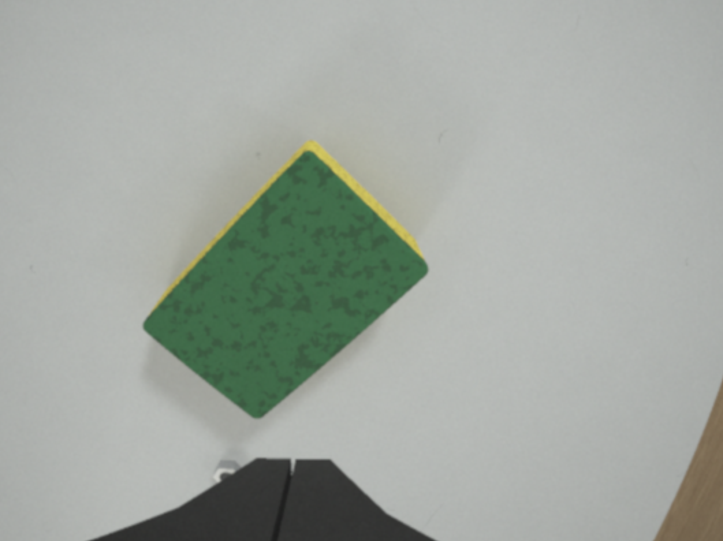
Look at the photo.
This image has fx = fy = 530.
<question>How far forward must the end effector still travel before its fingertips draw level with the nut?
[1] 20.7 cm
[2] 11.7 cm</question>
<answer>2</answer>
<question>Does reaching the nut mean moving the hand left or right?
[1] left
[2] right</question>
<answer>1</answer>
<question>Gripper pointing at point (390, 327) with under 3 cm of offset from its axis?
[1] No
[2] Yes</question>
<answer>1</answer>
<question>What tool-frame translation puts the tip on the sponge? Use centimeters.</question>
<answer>left: 0.9 cm, then up: 0.4 cm, then forward: 8.9 cm</answer>
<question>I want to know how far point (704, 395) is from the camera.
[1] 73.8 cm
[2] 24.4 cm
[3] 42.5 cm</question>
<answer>2</answer>
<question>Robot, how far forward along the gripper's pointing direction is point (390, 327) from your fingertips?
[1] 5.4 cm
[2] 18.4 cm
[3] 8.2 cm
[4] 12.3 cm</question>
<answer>4</answer>
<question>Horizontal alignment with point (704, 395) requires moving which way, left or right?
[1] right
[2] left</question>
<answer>1</answer>
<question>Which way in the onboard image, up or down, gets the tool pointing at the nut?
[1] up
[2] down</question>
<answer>2</answer>
